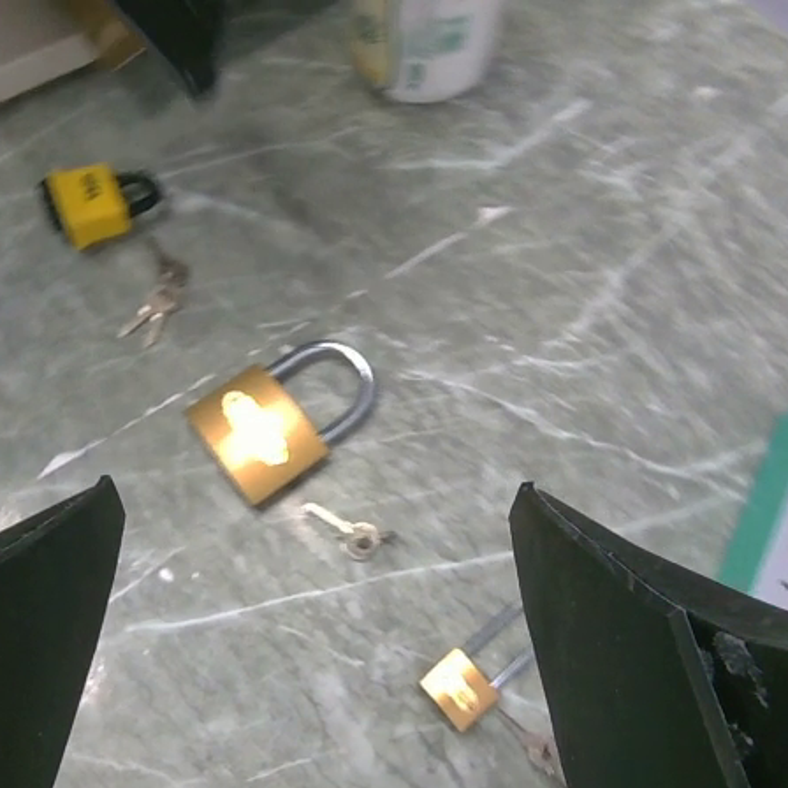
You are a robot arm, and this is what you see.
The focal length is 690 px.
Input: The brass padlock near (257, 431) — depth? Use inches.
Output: Around 14.5 in.
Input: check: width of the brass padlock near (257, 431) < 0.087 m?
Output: Yes.
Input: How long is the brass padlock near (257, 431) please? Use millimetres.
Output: It's about 102 mm long.
